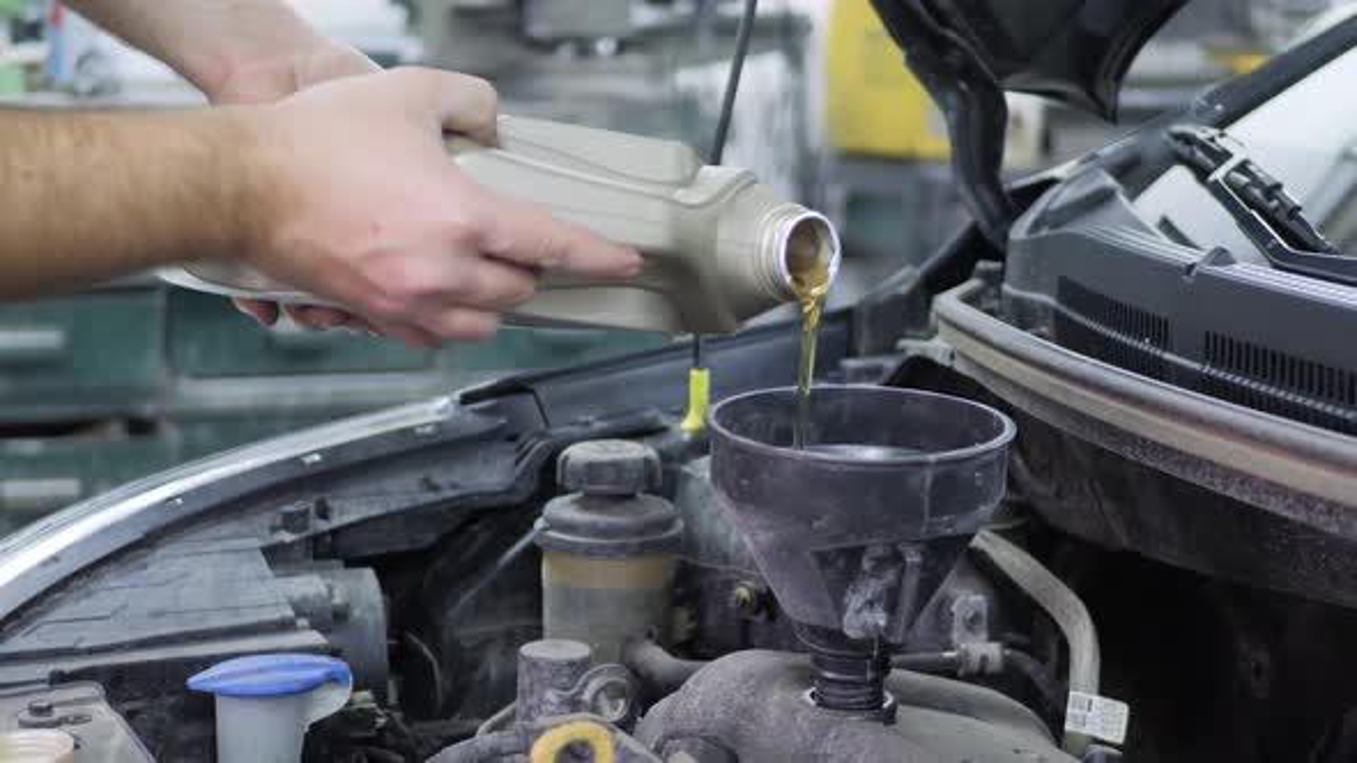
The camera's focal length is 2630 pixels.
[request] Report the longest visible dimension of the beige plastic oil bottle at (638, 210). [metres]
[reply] ~0.276 m
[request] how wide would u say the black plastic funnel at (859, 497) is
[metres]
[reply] ~0.112 m
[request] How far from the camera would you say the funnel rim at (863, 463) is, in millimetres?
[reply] ~1015 mm
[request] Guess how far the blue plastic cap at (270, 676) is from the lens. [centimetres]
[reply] ~110.6 cm
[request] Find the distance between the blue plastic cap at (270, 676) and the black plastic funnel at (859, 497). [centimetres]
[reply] ~26.8 cm
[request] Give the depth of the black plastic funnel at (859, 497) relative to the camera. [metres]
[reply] ~1.021 m
